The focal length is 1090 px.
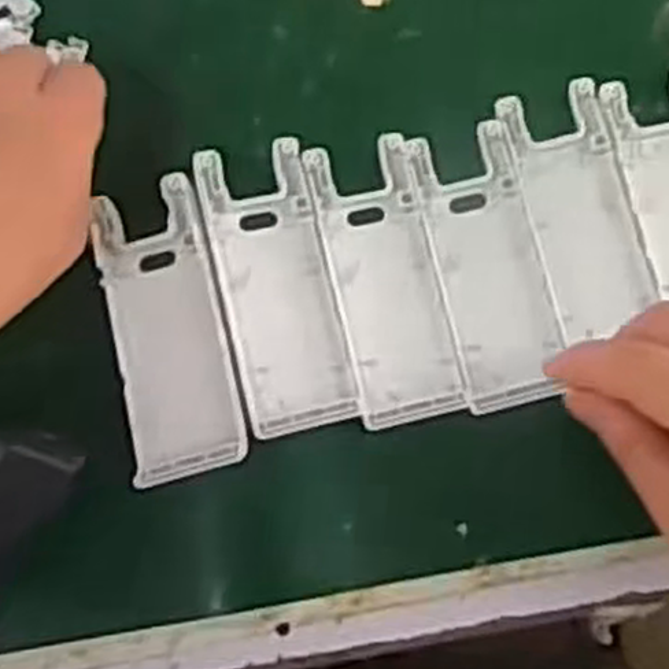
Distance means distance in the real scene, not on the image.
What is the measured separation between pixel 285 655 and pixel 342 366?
0.10 meters

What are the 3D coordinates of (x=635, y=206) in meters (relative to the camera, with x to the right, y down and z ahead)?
(0.115, -0.049, 0.405)

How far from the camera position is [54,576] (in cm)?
39.7

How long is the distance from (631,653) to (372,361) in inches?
10.22

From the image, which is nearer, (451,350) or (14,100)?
(14,100)

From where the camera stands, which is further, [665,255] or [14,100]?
[665,255]

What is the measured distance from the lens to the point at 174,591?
1.386ft

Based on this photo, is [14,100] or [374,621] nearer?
[14,100]

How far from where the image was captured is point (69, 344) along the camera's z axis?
1.292 feet

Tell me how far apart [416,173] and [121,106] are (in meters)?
0.12

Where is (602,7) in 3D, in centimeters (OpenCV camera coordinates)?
(10.7, -13.1, 41.7)

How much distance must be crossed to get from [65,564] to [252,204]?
141 millimetres

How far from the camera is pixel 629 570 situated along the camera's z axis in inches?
15.46

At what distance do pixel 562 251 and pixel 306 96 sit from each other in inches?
4.58

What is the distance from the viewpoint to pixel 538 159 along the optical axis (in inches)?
16.07

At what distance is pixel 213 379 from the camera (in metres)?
0.39

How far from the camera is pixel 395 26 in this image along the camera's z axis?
425 millimetres

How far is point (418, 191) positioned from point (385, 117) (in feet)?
0.11

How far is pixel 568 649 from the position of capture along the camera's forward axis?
611 millimetres

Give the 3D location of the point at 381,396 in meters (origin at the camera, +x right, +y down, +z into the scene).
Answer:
(0.018, 0.022, 0.398)

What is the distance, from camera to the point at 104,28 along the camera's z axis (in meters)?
0.43
